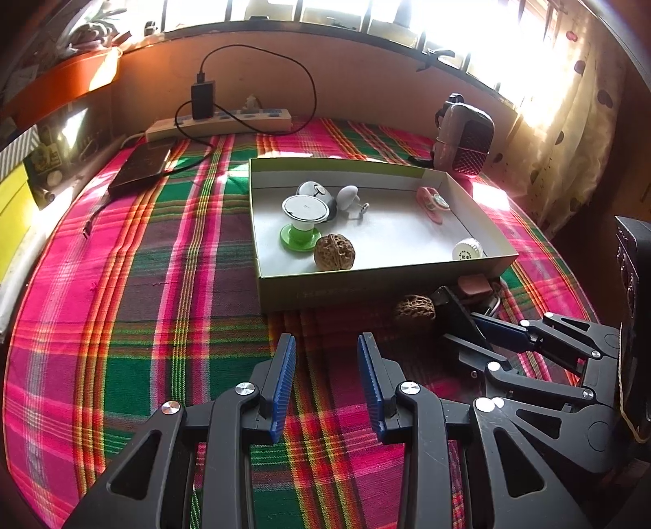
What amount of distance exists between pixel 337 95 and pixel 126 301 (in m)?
0.531

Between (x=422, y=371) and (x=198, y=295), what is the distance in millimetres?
156

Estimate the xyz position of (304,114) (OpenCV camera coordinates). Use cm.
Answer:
(-4.5, -34.7, 45.8)

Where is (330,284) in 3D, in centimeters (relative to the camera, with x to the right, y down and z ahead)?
(0.3, 0.4, 14.5)

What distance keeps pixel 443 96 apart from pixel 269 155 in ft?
1.596

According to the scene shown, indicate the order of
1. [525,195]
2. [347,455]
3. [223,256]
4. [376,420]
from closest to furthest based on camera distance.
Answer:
[376,420] < [347,455] < [223,256] < [525,195]

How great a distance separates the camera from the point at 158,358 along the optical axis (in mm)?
121

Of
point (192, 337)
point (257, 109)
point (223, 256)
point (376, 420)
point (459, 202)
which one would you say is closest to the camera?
point (376, 420)

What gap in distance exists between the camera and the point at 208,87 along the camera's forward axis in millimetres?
286

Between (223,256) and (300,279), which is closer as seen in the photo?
(300,279)

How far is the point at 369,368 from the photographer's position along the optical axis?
0.091 m

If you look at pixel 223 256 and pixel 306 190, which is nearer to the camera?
pixel 223 256

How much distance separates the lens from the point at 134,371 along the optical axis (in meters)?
0.111

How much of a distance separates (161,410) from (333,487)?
0.302ft

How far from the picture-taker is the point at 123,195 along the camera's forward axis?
0.672 feet

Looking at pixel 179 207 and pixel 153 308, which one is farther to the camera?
pixel 179 207

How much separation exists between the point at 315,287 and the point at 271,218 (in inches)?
3.79

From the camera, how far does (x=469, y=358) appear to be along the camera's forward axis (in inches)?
5.01

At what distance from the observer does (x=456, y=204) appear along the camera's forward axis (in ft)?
0.892

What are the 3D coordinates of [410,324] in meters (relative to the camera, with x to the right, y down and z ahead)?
(0.052, 0.030, 0.146)

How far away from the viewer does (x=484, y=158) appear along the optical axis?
345mm

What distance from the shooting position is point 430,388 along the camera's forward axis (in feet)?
0.455

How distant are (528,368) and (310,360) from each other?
19.0 centimetres
